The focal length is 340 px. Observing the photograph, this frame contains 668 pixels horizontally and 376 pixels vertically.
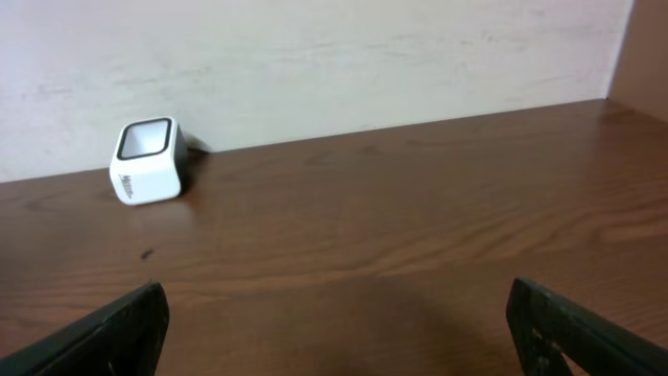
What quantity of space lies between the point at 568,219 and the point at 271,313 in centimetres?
31.6

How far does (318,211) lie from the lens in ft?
1.373

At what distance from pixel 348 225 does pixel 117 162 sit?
0.333m

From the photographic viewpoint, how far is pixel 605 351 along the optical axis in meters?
0.062

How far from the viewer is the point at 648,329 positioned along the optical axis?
0.803 feet

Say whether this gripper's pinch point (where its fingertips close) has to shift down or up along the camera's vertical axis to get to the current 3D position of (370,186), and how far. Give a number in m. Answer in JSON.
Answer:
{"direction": "up", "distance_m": 0.035}

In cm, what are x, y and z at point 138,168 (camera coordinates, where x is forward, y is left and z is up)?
(45.8, 26.2, 2.4)

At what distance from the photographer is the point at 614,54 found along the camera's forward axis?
575 mm

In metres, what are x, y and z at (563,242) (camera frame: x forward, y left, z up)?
(0.326, -0.226, -0.055)

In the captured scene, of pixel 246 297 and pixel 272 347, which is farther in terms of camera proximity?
pixel 246 297

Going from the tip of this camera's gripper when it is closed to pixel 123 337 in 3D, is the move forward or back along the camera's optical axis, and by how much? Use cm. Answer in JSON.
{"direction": "back", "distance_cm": 1.7}

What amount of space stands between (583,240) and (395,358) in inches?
8.85

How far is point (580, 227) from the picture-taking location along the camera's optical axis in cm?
34.2

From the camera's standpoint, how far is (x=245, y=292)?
320mm

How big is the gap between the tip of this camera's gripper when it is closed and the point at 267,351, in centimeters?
20.1

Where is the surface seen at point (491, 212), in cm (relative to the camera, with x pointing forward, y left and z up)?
(37.8, -17.9, -2.9)

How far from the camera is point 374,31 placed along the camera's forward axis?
52.8 cm

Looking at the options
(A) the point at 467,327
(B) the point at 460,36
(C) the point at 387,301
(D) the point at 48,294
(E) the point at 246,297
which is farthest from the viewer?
(B) the point at 460,36

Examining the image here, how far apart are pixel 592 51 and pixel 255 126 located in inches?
23.19

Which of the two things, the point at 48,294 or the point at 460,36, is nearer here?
the point at 48,294

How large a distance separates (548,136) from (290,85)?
0.413m

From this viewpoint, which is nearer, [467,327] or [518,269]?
[467,327]

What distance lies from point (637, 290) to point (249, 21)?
552 mm

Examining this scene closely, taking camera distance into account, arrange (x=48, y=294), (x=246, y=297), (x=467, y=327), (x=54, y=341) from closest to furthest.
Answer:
(x=54, y=341), (x=467, y=327), (x=246, y=297), (x=48, y=294)

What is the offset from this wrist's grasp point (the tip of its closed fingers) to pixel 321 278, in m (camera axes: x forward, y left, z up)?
(0.230, 0.008, -0.053)

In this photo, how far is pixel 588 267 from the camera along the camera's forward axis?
29.7cm

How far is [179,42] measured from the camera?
1.692 feet
